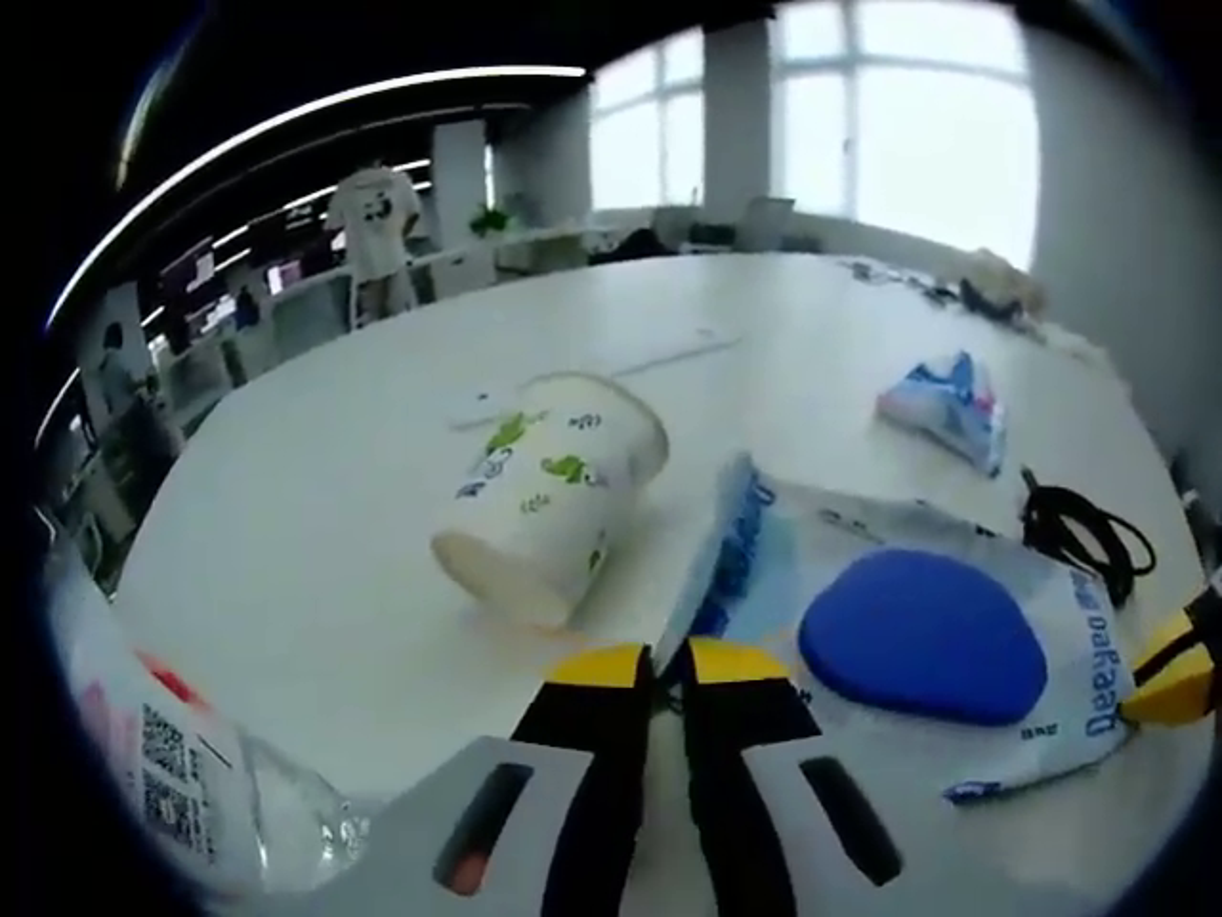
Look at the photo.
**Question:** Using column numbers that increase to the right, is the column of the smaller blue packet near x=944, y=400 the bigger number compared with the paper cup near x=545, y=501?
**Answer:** Yes.

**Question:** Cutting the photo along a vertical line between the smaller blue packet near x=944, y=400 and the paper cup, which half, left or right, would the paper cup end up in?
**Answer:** Left.

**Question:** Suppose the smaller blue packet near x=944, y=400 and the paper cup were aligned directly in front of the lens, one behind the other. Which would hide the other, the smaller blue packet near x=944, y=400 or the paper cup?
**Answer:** The paper cup.

